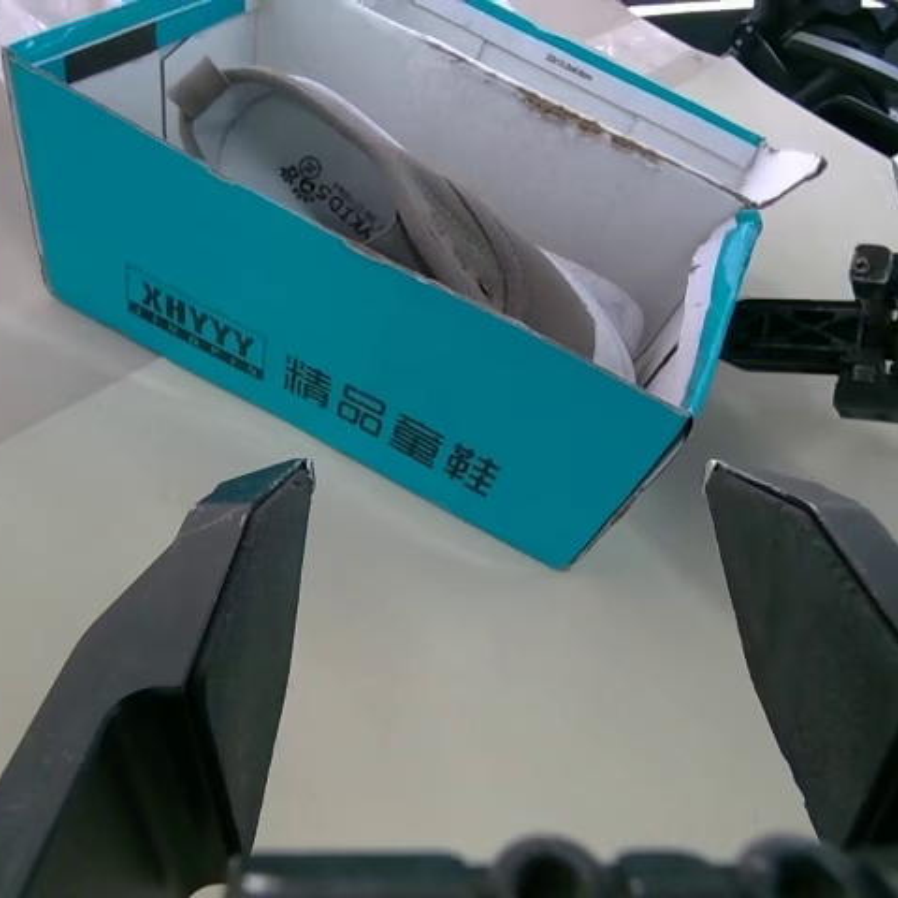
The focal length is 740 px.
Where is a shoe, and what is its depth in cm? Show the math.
Pixel: (283, 135)
Opposite edges: (179, 82), (643, 322)
Span in the image = √((643 - 179)² + (322 - 82)²) = 522 px
Physical span ≈ 19.6 cm
Distance = focal length · physical span / span in the image = 740 · 19.6 / 522 = 27.8 cm
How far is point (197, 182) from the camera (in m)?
0.200
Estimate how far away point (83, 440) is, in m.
0.233
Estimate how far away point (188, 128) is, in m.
0.249
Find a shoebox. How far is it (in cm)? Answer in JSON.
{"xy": [620, 176], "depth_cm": 29.6}
